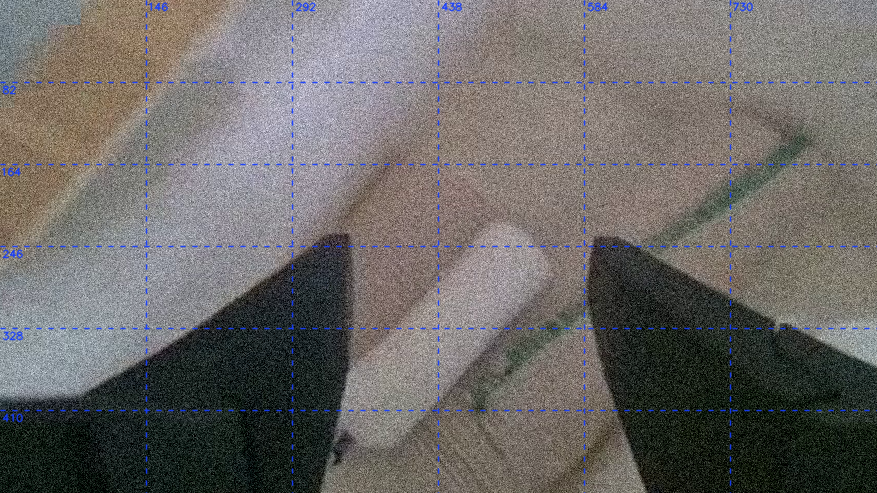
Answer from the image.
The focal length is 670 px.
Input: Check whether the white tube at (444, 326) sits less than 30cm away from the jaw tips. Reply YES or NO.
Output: YES
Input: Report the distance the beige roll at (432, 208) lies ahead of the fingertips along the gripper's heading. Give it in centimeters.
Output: 12.1
